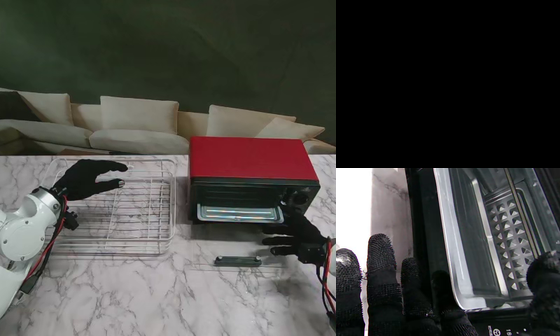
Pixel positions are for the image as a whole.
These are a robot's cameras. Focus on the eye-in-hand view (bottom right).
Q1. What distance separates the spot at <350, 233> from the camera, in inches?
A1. 6.4 inches

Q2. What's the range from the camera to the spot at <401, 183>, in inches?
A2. 10.8 inches

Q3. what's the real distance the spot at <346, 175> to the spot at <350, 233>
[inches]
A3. 3.0 inches

